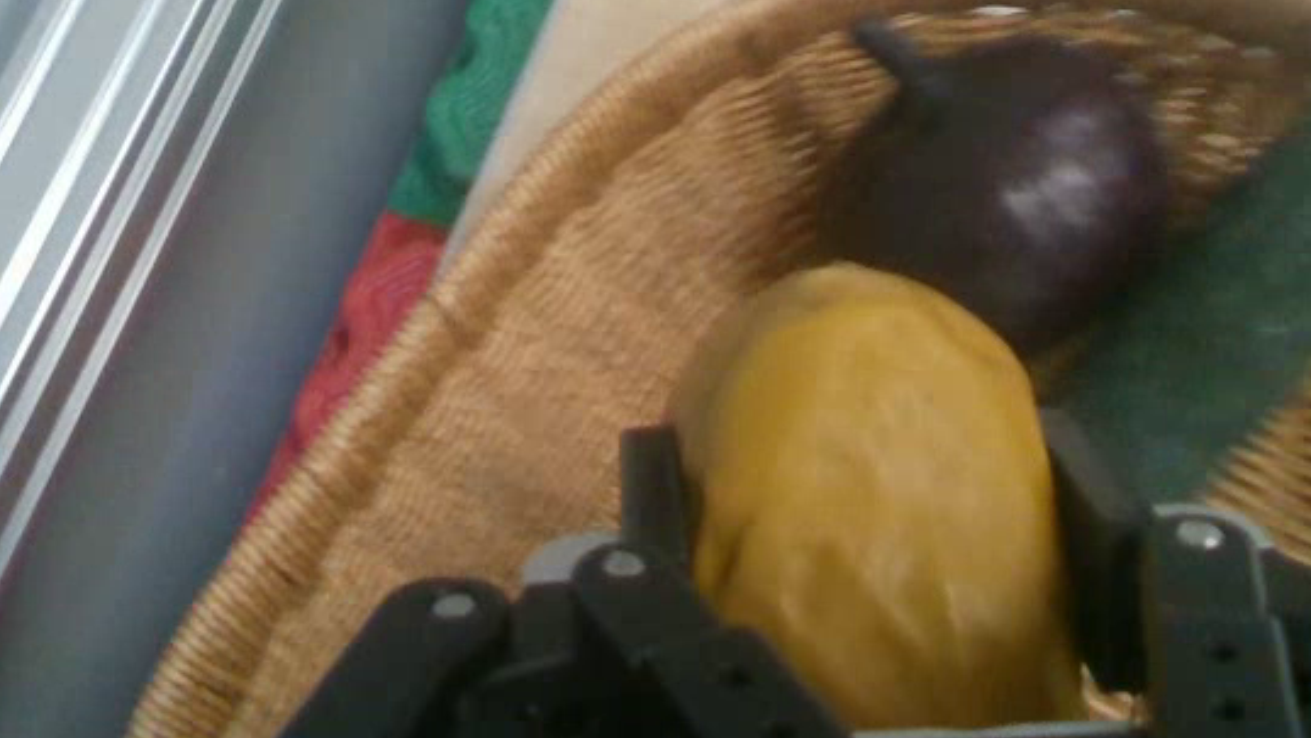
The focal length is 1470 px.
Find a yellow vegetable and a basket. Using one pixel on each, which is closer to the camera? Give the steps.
Yellow vegetable: pixel (866, 461), depth ≈ 15.9 cm
Basket: pixel (666, 203), depth ≈ 37.2 cm
Comparison: 15.9 < 37.2
Answer: yellow vegetable
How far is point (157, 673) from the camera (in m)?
0.321
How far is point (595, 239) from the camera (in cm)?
36.3
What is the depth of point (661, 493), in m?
0.165
